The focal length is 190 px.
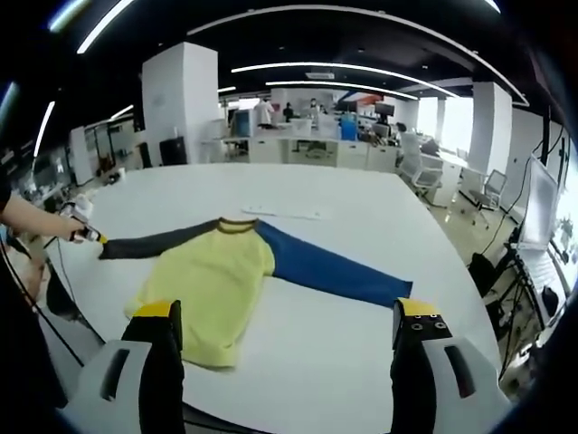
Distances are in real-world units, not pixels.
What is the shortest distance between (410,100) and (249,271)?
8889mm

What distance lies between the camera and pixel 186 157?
2.56m

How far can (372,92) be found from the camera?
6.01 meters

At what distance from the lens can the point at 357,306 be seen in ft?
1.07

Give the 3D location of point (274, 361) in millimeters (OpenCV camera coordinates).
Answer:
(-22, 228, 239)

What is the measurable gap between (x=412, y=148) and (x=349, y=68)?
14.866 ft

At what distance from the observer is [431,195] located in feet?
7.62

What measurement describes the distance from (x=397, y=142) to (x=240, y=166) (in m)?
2.19

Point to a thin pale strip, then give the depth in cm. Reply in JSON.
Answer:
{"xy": [279, 213], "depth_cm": 64.2}

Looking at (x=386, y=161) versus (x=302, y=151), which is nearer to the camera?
(x=386, y=161)

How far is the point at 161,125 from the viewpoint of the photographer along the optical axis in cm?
235.7

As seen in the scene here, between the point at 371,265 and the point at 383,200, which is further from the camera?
the point at 383,200

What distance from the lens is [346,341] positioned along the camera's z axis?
266 millimetres

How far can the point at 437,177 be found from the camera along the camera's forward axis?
168.1cm

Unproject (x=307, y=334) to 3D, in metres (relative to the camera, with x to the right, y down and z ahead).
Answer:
(0.033, 0.201, 0.283)

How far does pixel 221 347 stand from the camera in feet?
0.77

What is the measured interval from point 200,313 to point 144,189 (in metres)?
0.98

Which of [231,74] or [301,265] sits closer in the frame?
[301,265]

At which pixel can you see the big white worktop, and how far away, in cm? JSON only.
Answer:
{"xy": [362, 226], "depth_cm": 56.6}
